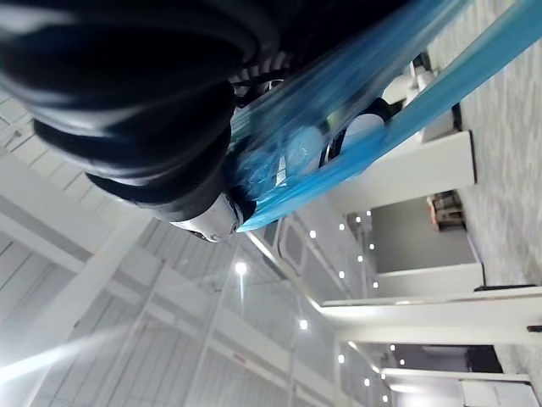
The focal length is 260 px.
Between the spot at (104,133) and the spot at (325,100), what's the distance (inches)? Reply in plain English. The straight-line distance between the spot at (104,133) and the spot at (325,100) is 2.3 inches.
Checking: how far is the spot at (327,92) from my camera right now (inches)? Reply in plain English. The estimated depth of the spot at (327,92) from the camera is 2.8 inches.
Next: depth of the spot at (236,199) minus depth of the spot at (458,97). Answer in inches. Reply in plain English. The range offset of the spot at (236,199) beyond the spot at (458,97) is 1.1 inches.
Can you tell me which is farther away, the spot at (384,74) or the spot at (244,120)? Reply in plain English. Of the pair the spot at (384,74) and the spot at (244,120), the one farther out is the spot at (244,120).
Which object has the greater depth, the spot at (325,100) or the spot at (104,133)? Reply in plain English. Of the two, the spot at (325,100) and the spot at (104,133), the farther is the spot at (325,100).
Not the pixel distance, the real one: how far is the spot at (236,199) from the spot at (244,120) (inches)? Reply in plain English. In the real scene, the spot at (236,199) and the spot at (244,120) are separated by 1.1 inches, point to point.
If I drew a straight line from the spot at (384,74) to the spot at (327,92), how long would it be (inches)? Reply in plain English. The actual distance between the spot at (384,74) and the spot at (327,92) is close to 0.6 inches.
